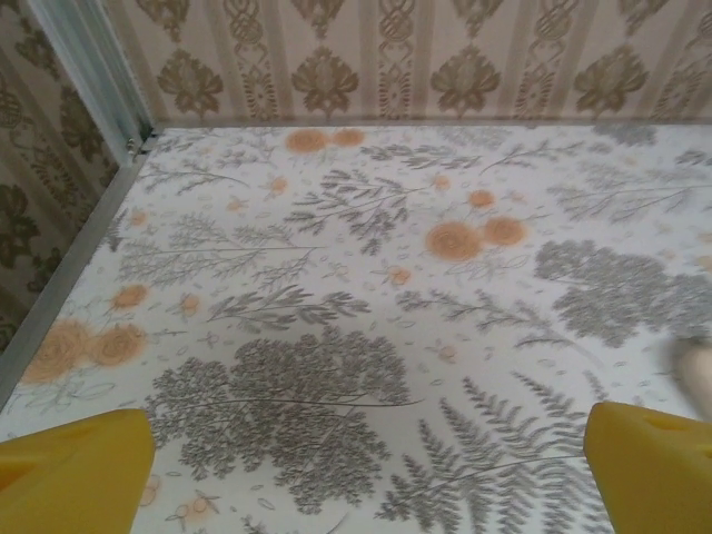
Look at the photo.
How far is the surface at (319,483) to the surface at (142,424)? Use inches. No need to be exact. 6 in
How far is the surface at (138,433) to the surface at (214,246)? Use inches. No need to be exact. 10 in
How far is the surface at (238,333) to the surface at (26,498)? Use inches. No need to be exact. 9 in
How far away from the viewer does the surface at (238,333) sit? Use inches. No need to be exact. 11 in
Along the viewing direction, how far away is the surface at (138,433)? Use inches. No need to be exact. 4 in
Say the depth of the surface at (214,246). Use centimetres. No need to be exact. 33 cm
